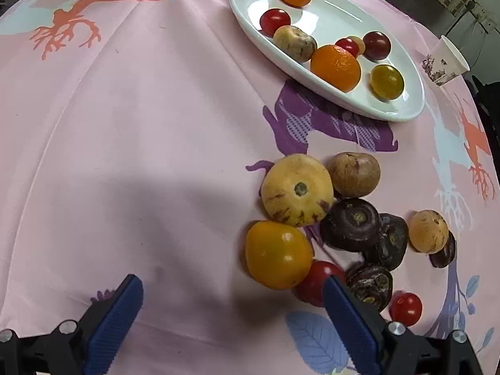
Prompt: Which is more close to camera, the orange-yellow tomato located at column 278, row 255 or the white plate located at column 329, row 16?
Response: The orange-yellow tomato, it seems.

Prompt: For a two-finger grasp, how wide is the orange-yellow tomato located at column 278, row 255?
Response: I'd say 4.1 centimeters.

